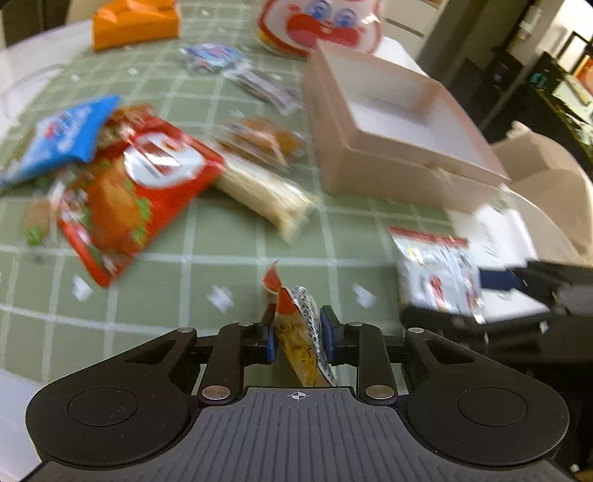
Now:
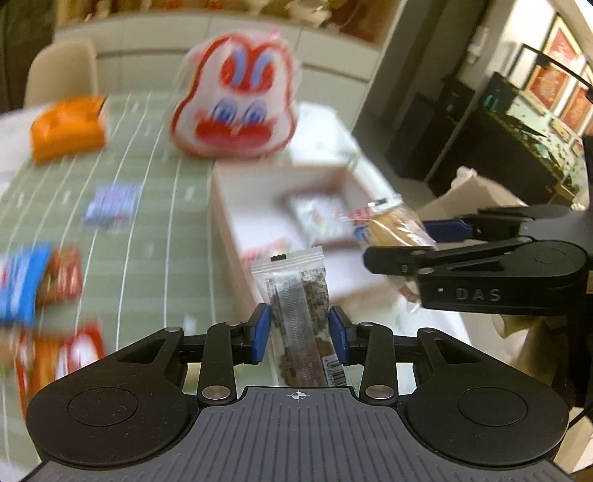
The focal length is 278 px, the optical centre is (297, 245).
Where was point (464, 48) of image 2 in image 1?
[515, 24]
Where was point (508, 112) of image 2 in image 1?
[554, 93]
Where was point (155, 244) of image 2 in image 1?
[245, 110]
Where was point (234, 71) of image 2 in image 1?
out of view
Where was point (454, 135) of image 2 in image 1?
[500, 105]
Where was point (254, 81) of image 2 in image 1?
out of view
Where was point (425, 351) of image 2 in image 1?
on the gripper
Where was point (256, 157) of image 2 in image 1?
hidden
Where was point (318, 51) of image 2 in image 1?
out of view
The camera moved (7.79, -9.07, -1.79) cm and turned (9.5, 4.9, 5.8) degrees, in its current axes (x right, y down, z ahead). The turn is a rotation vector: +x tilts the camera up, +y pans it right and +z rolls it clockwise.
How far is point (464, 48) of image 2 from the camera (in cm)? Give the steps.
Same point in image 1: (515, 24)
Lens distortion: too large to triangulate
Estimated depth ≈ 211.1 cm
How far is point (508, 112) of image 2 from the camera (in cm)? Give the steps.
Same point in image 1: (554, 93)
Lens distortion: too large to triangulate
Estimated depth ≈ 151.5 cm
